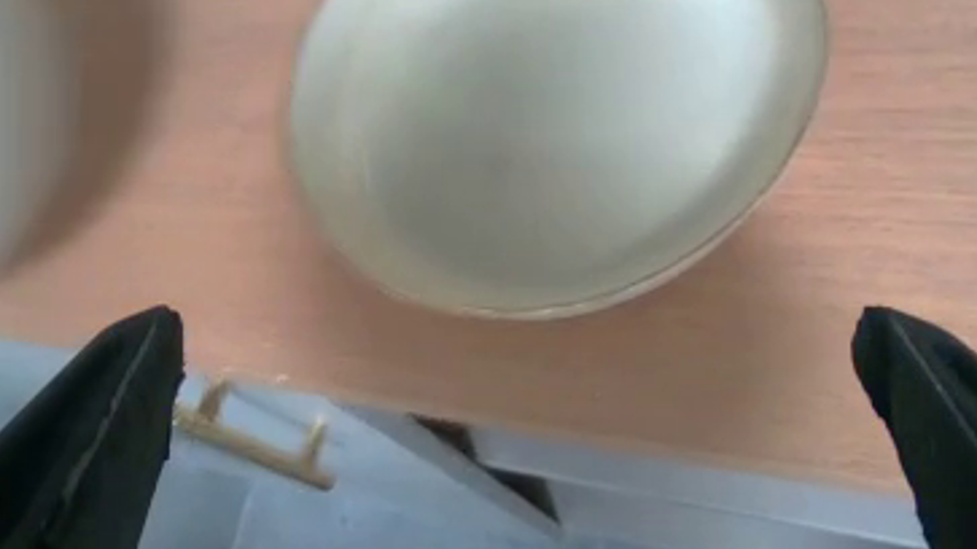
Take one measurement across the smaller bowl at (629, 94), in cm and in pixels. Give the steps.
Actual size ≈ 15.5 cm
Endpoints: (292, 94), (819, 94)
Size in pixels = 819 - 292 = 527 px
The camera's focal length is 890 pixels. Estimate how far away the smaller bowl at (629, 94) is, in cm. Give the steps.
Depth = focal length × actual size / size in pixels = 890 × 15.5 / 527 = 26.2 cm
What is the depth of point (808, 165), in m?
0.239
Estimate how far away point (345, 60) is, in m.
0.287
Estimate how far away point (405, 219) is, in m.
0.265
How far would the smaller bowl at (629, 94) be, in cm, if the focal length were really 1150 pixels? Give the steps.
Depth = focal length × actual size / size in pixels = 1150 × 15.5 / 527 = 33.8 cm
